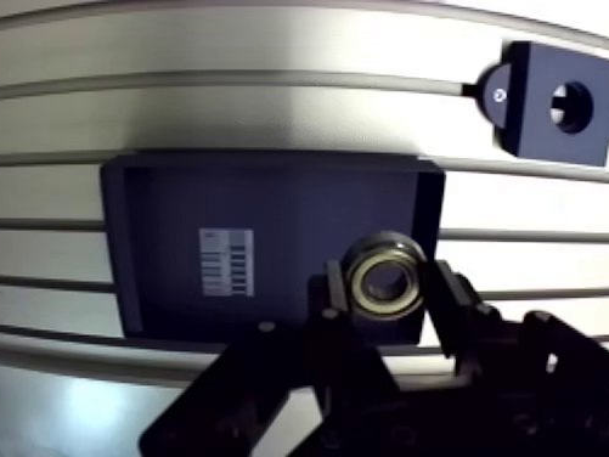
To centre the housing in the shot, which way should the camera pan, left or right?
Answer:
right
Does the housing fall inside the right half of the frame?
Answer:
yes
